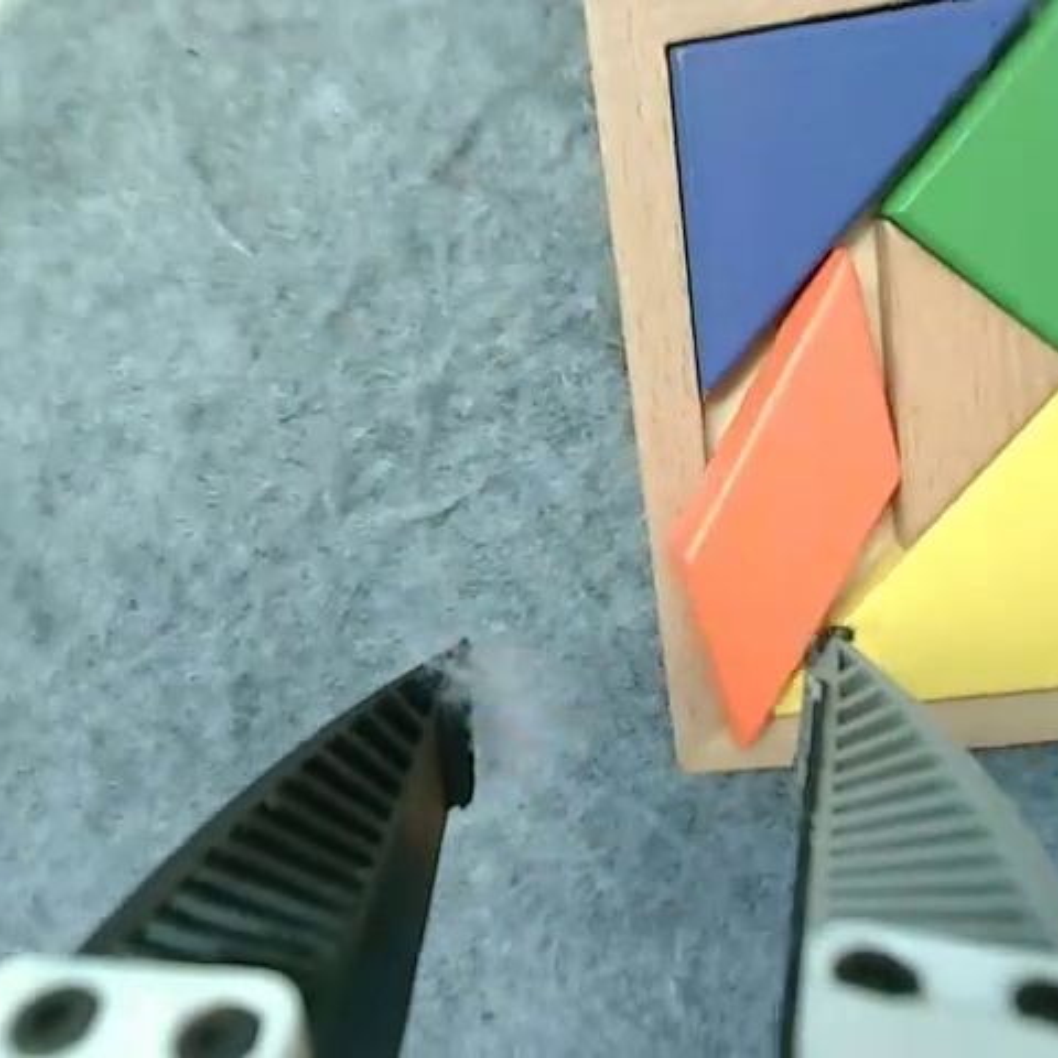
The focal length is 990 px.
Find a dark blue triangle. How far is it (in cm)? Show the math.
Position in the image: (794, 155)
Opposite edges: (688, 42), (874, 202)
Size in the image = sqrt((874 - 688)**2 + (202 - 42)**2) = 245 px
True size ~ 3.3 cm
Depth = focal length * true size / size in the image = 990 * 3.3 / 245 = 13.3 cm
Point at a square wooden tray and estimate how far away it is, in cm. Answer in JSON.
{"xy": [633, 265], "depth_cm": 14.2}
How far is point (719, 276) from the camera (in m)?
0.142
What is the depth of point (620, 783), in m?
0.174
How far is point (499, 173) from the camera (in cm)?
14.8
